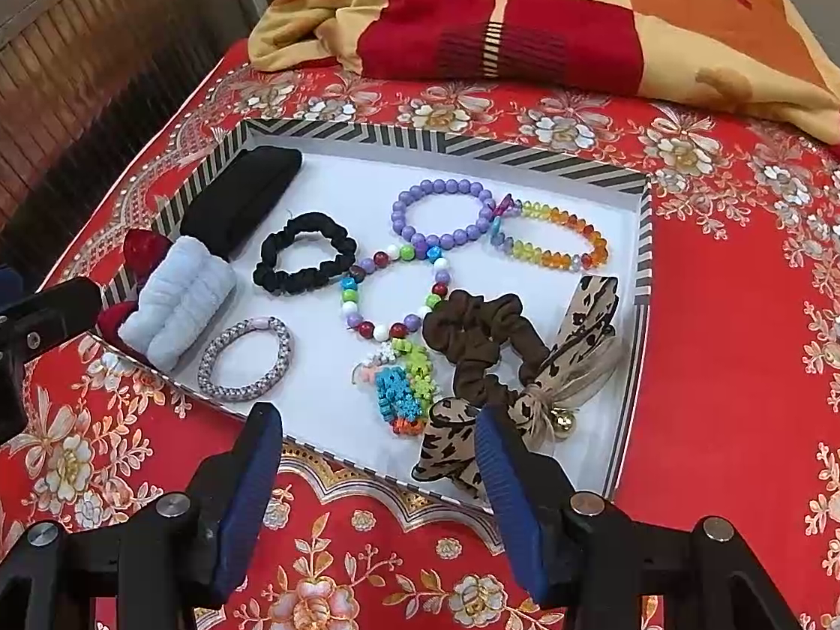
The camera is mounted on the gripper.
### A point further along the ray from the black scrunchie located at (268, 277) past the brown scrunchie located at (469, 328) lies on which side of the brown scrunchie located at (469, 328), right or left?
1. right 2. left
1.

### Suppose the picture is spun 180°: on which side of the black scrunchie located at (268, 277) does the brown scrunchie located at (469, 328) land, right or left?
1. left 2. right
1.

